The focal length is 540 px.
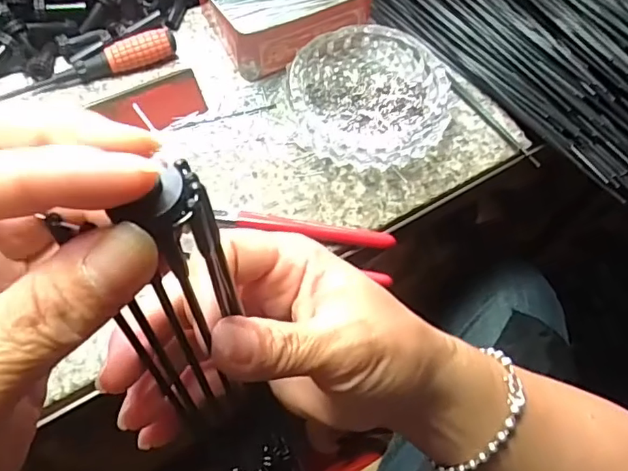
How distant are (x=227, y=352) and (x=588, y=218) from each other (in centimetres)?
119.1

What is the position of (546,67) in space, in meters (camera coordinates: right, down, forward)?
(0.184, -0.134, 0.431)

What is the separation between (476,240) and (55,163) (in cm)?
104.6

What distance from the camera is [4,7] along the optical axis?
42.8 cm

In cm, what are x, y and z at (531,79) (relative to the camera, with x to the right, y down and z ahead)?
(17.3, -12.5, 43.2)

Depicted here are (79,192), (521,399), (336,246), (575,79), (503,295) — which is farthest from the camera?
(503,295)

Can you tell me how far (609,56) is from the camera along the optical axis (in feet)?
1.349

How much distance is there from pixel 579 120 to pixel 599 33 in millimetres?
73

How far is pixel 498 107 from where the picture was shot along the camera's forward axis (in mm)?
435

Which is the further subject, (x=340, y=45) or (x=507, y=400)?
(x=340, y=45)

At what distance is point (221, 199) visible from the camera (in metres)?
0.389

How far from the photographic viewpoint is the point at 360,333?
18.8 cm

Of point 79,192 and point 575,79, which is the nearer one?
point 79,192

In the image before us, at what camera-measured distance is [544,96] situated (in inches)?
16.77

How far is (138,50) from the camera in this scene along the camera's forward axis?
42.4cm

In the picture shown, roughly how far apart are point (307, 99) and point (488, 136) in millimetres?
144

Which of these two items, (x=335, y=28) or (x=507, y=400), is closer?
(x=507, y=400)

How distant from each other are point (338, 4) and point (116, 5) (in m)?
0.182

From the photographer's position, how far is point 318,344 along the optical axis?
0.592ft

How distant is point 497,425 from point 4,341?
20.7 centimetres

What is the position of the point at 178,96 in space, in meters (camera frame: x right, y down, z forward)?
(-0.103, -0.105, 0.412)

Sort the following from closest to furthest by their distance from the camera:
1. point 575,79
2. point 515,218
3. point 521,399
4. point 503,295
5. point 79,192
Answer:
1. point 79,192
2. point 521,399
3. point 575,79
4. point 503,295
5. point 515,218

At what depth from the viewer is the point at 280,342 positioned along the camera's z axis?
0.572 feet
